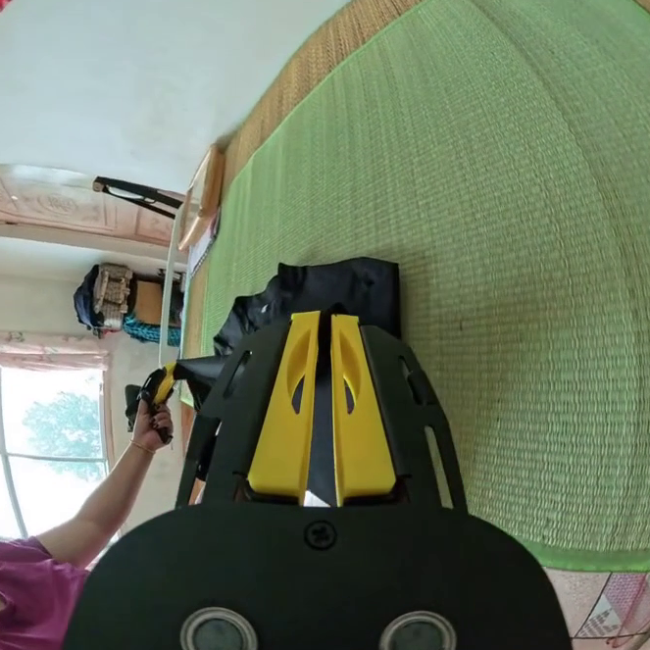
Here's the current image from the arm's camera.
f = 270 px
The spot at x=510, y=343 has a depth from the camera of 23.4 cm.
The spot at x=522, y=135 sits 21.8 cm from the camera.
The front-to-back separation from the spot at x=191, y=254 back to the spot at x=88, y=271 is 115.0 cm.
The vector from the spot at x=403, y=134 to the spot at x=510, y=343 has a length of 34.5 cm.
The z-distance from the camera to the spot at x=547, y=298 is 20.7 cm.
